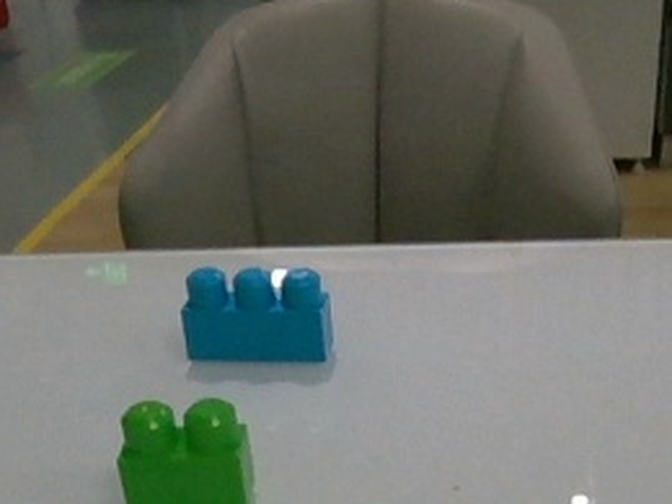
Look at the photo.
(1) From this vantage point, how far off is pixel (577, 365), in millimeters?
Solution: 677
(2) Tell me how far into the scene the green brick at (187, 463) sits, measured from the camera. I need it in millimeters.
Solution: 531
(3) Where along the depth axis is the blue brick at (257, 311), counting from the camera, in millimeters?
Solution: 689
